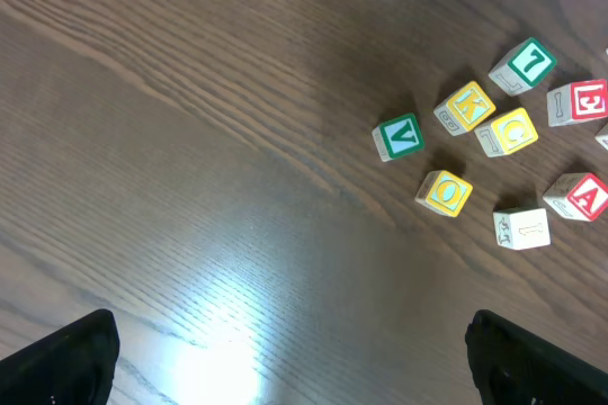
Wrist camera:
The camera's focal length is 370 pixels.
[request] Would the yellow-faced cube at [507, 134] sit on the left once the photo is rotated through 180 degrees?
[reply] Yes.
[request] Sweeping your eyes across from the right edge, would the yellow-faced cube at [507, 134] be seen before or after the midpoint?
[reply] Before.
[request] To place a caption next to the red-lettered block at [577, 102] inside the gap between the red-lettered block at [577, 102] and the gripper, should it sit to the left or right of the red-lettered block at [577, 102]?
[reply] Left.
